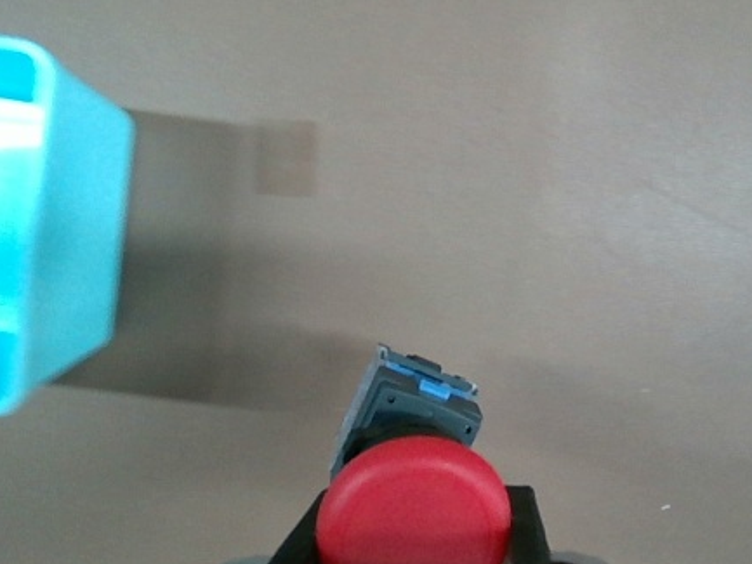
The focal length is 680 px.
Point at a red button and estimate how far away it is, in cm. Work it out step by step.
Position in the image: (414, 523)
Edges: (316, 530), (507, 530)
Size in the image = 507 − 316 = 191 px
Physical size ≈ 3.8 cm
Distance from the camera = focal length × physical size ÷ size in the image = 680 × 3.8 ÷ 191 = 13.5 cm
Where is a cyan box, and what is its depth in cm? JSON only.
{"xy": [16, 150], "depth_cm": 25.6}
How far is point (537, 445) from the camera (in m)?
0.278
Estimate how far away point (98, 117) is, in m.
0.225
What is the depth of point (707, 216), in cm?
27.3
